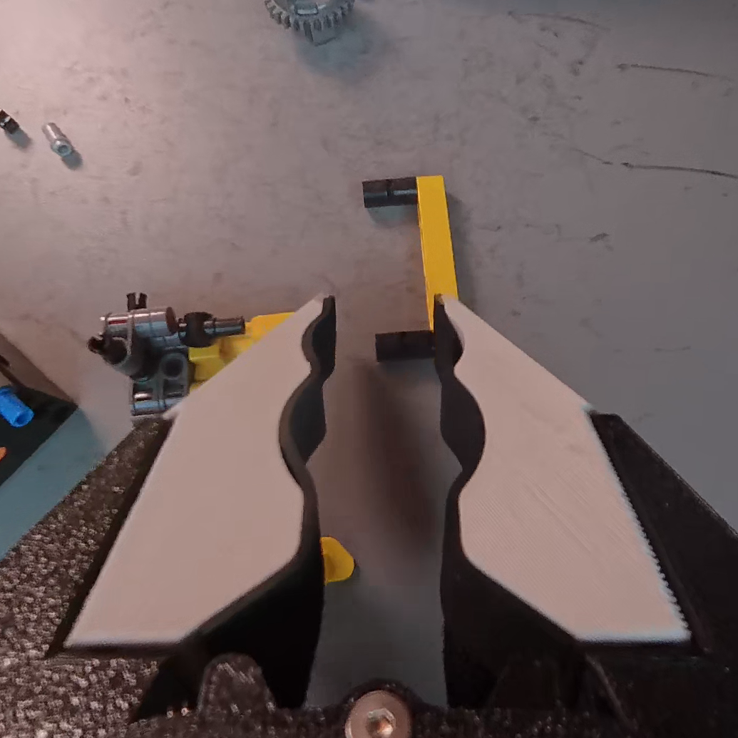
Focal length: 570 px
Prompt: Which one is more distant from the lens: the yellow beam at (435, 235) or the surface at (716, 544)?
1: the yellow beam at (435, 235) 2: the surface at (716, 544)
Response: 1

Prompt: What's the length of the vector from the surface at (58, 28) to the yellow beam at (435, 235)?
1: 3.8 inches 2: 5.9 inches 3: 8.9 inches
Response: 2

Prompt: How far does the camera sit from the surface at (728, 270)?
1: 0.7 inches 2: 3.0 inches 3: 6.5 inches 4: 1.4 inches
Response: 3

Prompt: Could you estimate how far the surface at (171, 639) is from the camera?
1: 2.5 inches 2: 23.7 inches 3: 11.2 inches 4: 5.3 inches
Response: 1

